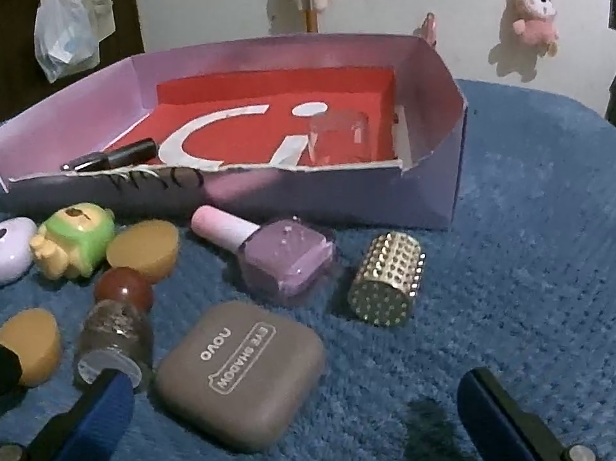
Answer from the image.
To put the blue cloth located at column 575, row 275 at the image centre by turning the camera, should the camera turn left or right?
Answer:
right
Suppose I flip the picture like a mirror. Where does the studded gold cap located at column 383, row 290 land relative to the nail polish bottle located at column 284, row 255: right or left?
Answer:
left
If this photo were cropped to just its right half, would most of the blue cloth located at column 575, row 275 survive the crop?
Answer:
yes
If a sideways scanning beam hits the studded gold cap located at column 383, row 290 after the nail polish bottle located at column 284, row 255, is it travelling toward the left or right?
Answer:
right
